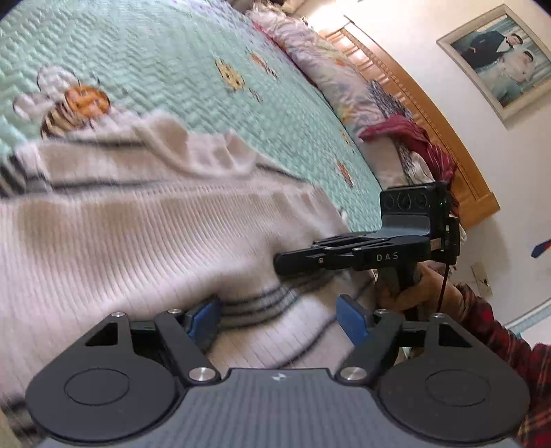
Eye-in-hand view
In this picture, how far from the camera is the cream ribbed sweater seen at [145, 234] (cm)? The distance between the camera and the cream ribbed sweater seen at [145, 234] comes out to 14.0 cm.
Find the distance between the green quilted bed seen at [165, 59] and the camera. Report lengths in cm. The camera sees the green quilted bed seen at [165, 59] at a depth of 27.9 cm.
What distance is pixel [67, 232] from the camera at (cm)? The picture puts pixel [67, 232] at a depth of 10.2 cm.
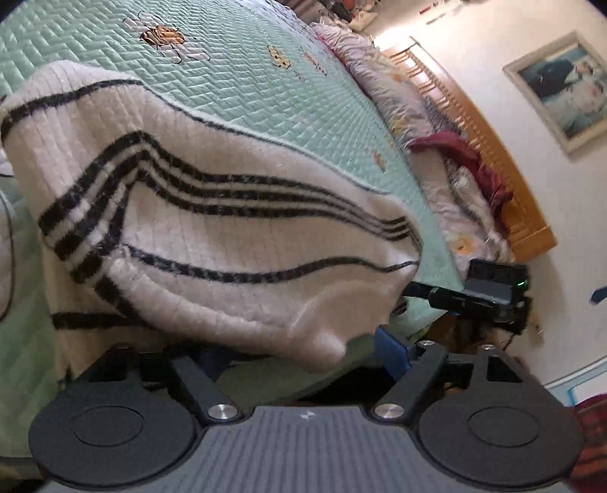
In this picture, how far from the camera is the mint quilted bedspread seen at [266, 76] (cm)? The distance between the camera and the mint quilted bedspread seen at [266, 76] comes out to 40.4 cm.
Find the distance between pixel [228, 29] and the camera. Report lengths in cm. The camera sees pixel [228, 29] at a depth of 39.9 cm.
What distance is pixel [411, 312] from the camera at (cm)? The picture puts pixel [411, 312] at a depth of 42.8 cm.
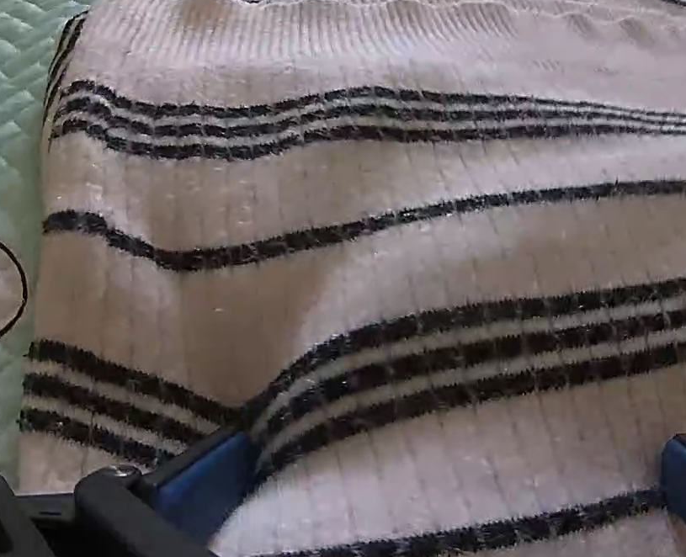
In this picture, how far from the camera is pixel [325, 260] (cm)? The distance between the camera and pixel [325, 260] comes out to 16.3 cm.
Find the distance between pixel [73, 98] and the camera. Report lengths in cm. The camera sees pixel [73, 98] at a depth of 18.2 cm.
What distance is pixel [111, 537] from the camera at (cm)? The picture puts pixel [111, 537] at a depth of 8.1 cm.
